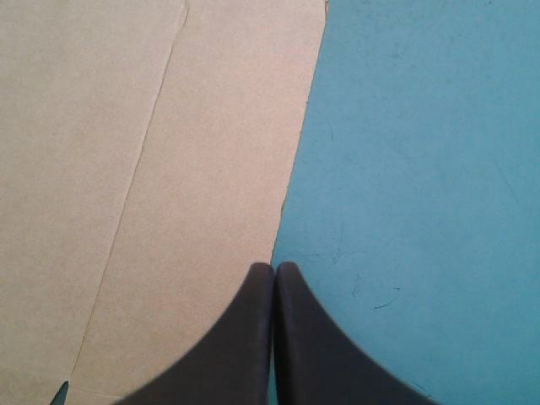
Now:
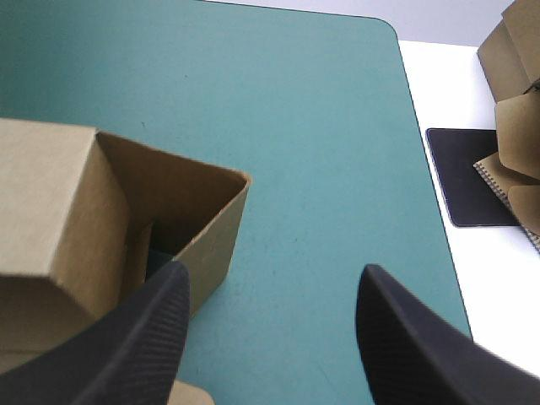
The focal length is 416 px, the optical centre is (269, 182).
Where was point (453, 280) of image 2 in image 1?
out of view
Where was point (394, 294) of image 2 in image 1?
on the gripper
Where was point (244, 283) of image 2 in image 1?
[406, 44]
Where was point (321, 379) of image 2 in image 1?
[498, 184]
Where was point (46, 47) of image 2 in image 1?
out of view
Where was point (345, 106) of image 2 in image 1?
out of view
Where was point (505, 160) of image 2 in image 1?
out of view
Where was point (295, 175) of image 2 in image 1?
out of view
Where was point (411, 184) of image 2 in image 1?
out of view
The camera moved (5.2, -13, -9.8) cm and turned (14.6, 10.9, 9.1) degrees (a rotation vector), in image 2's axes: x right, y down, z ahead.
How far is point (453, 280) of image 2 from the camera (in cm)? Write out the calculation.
Match in image 1: out of view, so can't triangulate
Depth by eye ≈ 46.6 cm
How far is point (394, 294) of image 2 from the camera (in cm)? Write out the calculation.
Match in image 1: it moves with the camera, so can't triangulate
Depth by eye ≈ 9.9 cm
